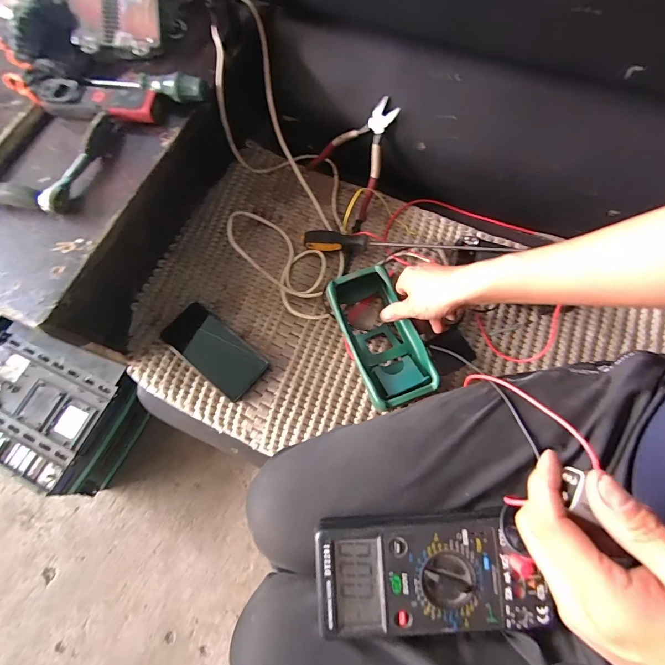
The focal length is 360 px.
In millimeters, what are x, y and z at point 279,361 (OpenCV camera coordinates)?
(-82, 45, 558)

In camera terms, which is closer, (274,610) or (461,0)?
(274,610)

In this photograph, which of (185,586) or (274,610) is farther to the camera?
(185,586)

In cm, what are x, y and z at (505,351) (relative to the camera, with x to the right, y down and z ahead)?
(26.6, 2.9, 55.9)

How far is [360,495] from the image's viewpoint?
13.21 inches

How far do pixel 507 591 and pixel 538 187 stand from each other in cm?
53.6

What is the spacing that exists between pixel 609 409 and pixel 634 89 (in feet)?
1.361

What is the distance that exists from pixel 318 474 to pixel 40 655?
0.883 m

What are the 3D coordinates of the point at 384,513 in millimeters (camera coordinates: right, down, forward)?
(47, 164, 328)

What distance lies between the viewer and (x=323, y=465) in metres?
0.353

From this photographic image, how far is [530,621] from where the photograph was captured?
0.296m

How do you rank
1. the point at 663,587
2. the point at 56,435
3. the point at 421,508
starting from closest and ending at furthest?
the point at 663,587
the point at 421,508
the point at 56,435

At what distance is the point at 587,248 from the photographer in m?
0.361

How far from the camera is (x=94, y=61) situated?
519mm

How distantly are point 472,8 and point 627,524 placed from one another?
574 millimetres

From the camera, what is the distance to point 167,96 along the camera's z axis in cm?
48.8

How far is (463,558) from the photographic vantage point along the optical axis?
30.0 centimetres

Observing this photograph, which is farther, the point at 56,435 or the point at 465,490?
the point at 56,435

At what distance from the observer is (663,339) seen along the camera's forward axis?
0.550 meters

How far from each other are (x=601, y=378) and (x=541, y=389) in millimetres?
66

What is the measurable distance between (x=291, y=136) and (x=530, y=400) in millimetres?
581

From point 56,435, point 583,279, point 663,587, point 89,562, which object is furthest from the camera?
point 89,562

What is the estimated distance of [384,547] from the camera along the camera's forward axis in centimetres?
30.1
